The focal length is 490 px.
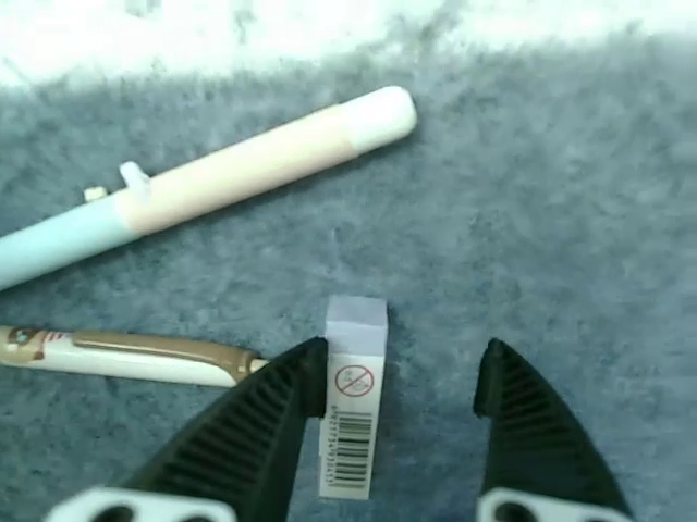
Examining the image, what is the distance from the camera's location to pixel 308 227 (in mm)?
124

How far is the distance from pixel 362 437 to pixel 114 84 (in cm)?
10.5

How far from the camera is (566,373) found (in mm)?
140

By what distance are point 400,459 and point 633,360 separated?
0.243ft

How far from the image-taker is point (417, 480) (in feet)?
0.514

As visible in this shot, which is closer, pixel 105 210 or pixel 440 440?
pixel 105 210

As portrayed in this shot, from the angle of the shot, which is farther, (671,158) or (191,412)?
(191,412)

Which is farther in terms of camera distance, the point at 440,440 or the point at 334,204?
the point at 440,440

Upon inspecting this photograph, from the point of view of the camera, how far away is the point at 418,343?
136mm

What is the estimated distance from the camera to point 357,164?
0.118 m

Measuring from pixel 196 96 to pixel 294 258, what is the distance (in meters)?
0.045

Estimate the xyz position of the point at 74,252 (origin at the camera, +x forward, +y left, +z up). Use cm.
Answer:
(11.9, 6.9, 0.2)

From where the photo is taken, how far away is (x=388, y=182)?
11.9 cm

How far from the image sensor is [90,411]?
150 mm

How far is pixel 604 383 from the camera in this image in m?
0.141

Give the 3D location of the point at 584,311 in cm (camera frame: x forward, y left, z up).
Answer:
(13.2, -6.0, -1.3)

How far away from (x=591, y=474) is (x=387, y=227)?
0.068 m

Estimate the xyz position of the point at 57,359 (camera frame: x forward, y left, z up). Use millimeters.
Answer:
(130, 80, -26)

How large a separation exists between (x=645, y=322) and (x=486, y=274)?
0.151ft

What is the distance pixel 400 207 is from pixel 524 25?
48 mm

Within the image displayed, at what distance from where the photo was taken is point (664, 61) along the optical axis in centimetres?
10.8
